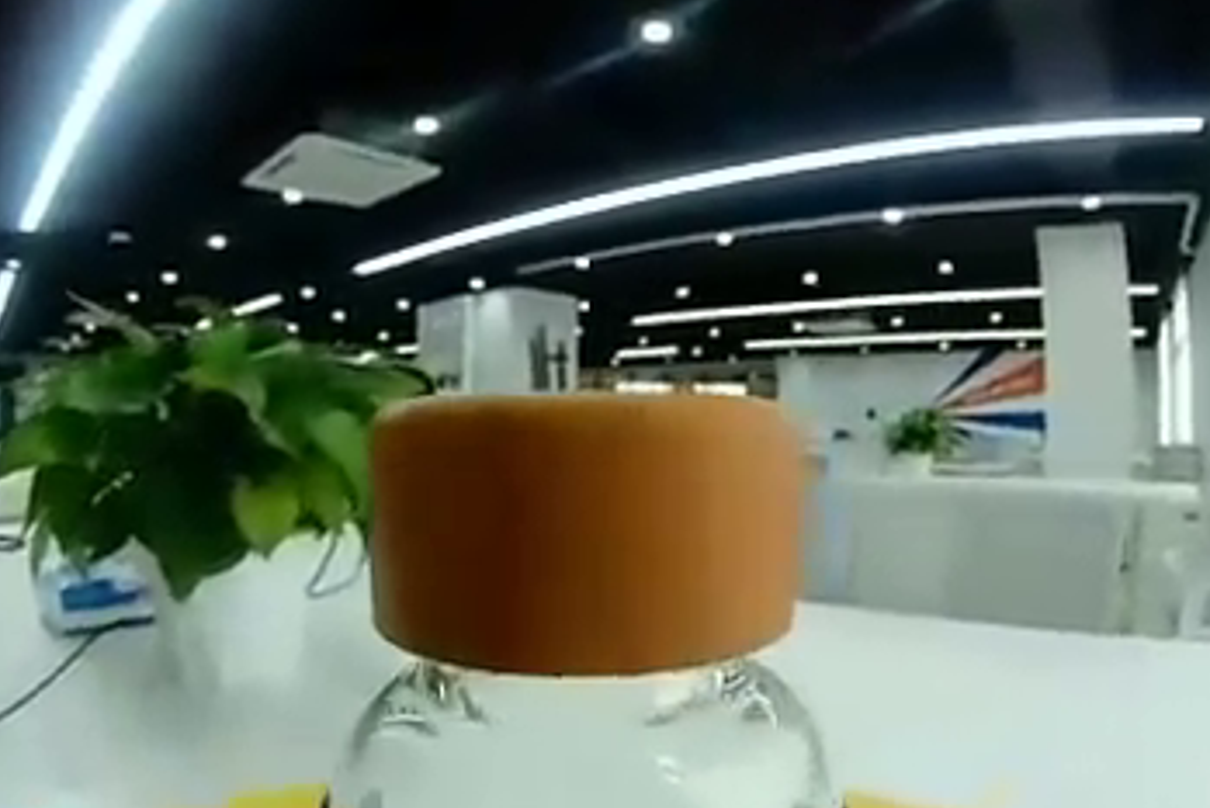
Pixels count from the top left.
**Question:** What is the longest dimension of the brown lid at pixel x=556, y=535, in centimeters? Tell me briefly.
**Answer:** About 5.0 centimeters, I think.

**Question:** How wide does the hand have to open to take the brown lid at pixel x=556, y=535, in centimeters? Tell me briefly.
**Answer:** 2.9 centimeters

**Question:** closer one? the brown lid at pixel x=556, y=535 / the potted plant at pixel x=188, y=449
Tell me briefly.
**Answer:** It's the brown lid.

